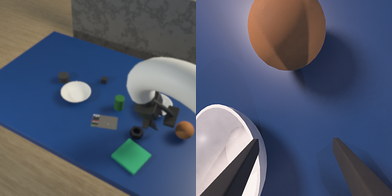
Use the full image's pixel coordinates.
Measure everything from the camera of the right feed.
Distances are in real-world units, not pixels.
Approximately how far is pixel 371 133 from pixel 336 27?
0.297ft

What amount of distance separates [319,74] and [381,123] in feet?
0.198

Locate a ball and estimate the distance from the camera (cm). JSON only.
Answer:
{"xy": [286, 31], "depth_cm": 7.1}

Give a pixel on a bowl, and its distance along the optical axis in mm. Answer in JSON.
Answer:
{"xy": [225, 146], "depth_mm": 159}

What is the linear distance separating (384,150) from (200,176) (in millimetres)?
185

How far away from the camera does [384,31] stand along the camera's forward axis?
0.306 ft

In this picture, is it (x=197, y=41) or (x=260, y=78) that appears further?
(x=197, y=41)

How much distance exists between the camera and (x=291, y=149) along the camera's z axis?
12.3 centimetres

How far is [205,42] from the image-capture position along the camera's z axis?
0.195 m

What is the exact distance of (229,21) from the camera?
0.562 ft

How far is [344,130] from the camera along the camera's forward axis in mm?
103

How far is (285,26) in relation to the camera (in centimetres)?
7.0

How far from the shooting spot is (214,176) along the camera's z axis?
147mm

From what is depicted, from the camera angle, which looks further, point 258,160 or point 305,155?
point 305,155

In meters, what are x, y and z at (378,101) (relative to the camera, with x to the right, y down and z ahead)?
(0.062, 0.003, 0.093)

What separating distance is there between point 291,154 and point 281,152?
11 millimetres

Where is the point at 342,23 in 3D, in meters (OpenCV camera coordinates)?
(0.040, -0.063, 0.107)

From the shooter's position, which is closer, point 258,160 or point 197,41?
point 258,160

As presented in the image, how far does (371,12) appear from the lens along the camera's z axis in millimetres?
97
